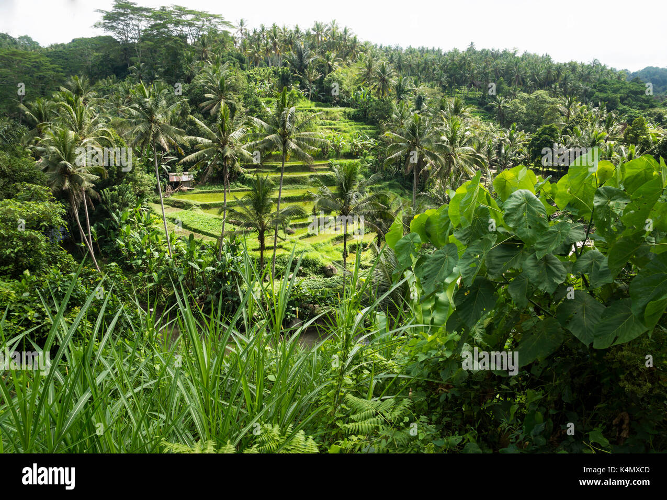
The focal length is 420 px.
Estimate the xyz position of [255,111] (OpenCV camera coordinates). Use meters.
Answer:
(-6.86, -12.22, 37.16)

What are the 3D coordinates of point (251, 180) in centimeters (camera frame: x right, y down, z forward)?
(-606, -511, 3114)

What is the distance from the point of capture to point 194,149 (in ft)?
108

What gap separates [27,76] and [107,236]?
849 inches

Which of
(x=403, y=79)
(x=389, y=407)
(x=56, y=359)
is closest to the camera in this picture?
(x=56, y=359)

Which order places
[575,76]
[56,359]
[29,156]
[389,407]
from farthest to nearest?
1. [575,76]
2. [29,156]
3. [389,407]
4. [56,359]

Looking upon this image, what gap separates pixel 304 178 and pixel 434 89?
3041 centimetres

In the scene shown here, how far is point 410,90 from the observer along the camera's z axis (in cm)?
4786

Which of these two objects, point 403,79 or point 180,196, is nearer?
point 180,196

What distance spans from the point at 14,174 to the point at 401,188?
26217mm

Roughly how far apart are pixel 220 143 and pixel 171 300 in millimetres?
8668

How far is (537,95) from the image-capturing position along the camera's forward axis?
46.6m

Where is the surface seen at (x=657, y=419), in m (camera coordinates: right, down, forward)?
(0.72, 0.37, 0.93)

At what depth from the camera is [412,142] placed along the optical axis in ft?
75.6

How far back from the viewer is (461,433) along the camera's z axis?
1128 mm

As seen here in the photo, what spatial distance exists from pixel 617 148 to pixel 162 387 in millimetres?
30365

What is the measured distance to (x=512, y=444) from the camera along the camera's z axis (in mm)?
1007

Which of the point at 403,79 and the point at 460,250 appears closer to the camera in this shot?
the point at 460,250

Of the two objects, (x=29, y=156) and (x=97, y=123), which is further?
(x=97, y=123)

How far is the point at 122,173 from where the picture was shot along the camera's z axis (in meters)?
25.1

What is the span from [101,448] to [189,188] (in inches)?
1296

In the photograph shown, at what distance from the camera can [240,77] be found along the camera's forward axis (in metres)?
38.1

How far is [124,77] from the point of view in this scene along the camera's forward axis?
43.0m
